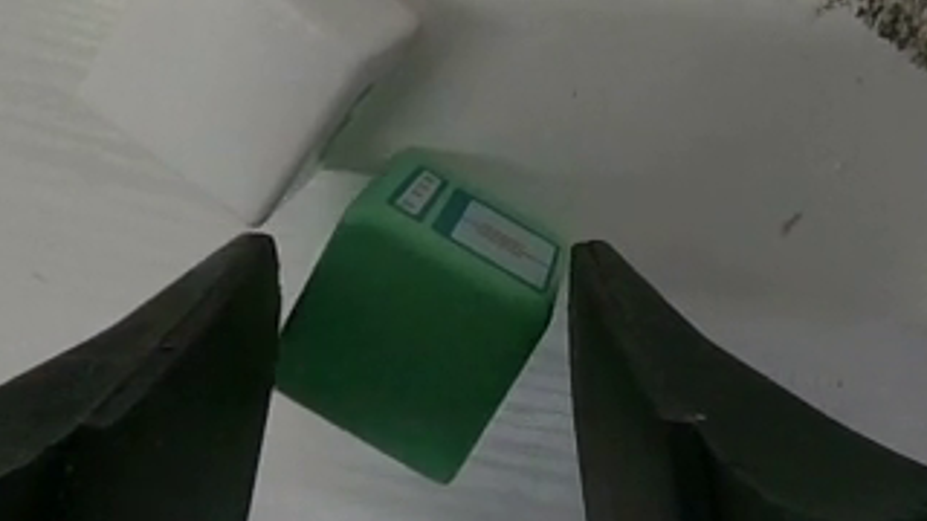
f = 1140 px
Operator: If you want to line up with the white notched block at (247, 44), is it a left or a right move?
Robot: left
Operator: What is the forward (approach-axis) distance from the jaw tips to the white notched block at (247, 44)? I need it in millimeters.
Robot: 16 millimeters
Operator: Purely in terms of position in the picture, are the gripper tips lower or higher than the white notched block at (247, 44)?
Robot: lower
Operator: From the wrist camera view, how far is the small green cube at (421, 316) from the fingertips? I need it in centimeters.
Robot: 0.8 centimeters
